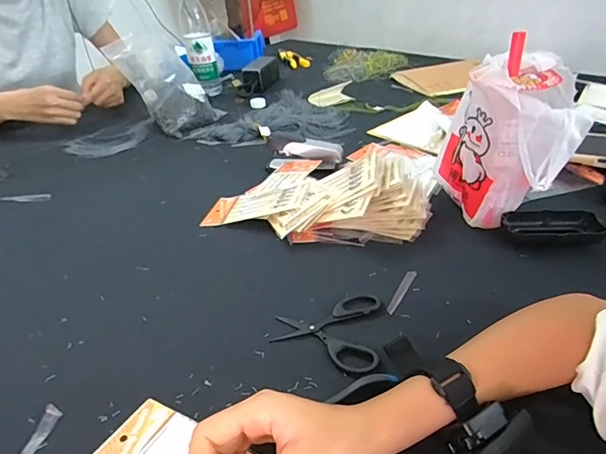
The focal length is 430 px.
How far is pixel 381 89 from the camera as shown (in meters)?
1.06

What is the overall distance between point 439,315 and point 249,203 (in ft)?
1.00

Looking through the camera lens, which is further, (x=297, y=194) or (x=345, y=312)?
(x=297, y=194)

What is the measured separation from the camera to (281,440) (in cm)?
24.7

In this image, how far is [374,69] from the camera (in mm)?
1109

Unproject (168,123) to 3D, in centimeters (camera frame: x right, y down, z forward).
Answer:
(-24.8, -19.2, 85.5)

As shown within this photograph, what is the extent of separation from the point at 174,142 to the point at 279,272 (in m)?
0.45

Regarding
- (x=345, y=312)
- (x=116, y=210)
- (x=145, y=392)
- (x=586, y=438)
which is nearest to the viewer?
(x=586, y=438)

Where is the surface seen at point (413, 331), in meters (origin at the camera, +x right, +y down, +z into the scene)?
(0.104, 0.099, 0.388)

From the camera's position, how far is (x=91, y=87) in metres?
0.96

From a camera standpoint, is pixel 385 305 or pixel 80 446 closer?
pixel 80 446

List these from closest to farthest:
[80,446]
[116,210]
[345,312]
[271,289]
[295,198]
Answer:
[80,446] < [345,312] < [271,289] < [295,198] < [116,210]

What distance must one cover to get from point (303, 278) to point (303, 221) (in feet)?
0.28

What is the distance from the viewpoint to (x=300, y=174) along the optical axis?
62.4 cm

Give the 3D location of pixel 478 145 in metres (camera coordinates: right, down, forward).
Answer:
(0.197, -0.091, 0.470)

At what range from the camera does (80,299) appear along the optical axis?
18.69 inches

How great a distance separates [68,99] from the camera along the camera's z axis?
887 millimetres

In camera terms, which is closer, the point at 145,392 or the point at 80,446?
the point at 80,446

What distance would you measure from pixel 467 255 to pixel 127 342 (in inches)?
14.32

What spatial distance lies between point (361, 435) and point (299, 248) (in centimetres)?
29.3

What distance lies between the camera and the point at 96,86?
3.124ft

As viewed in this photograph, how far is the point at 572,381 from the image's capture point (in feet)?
0.97

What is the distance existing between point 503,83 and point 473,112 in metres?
0.05
